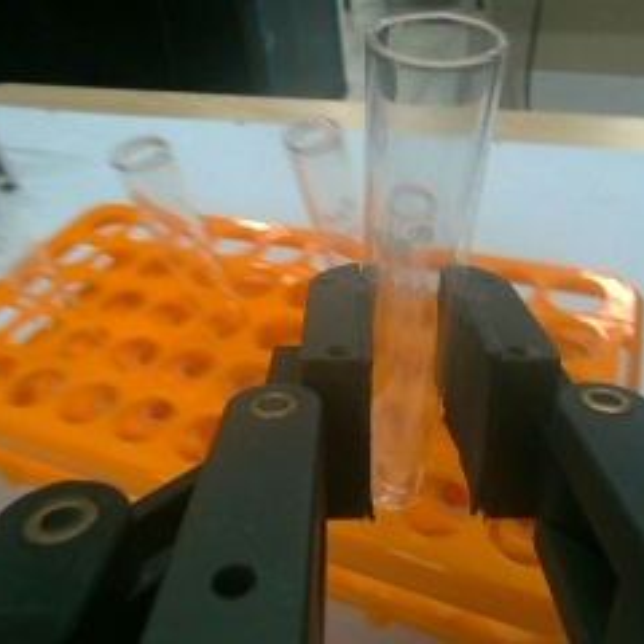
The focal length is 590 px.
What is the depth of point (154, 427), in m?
0.172
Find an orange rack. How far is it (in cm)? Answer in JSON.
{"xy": [79, 393], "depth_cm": 18.5}
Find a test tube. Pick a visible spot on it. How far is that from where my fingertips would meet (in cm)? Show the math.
Where the fingertips would meet: pixel (407, 355), depth ≈ 11.2 cm
Test tube: pixel (312, 140), depth ≈ 15.2 cm
Ahead = object depth - fingertip depth = 15.2 - 11.2 = 4.0 cm
Right of the fingertips ≈ -2.2 cm
Down from the fingertips ≈ -5.4 cm
Total distance = sqrt(ahead^2 + right^2 + down^2) = sqrt(4.0^2 + (-2.2)^2 + (-5.4)^2) = 7.1 cm
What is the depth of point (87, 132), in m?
0.472
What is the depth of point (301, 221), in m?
0.341
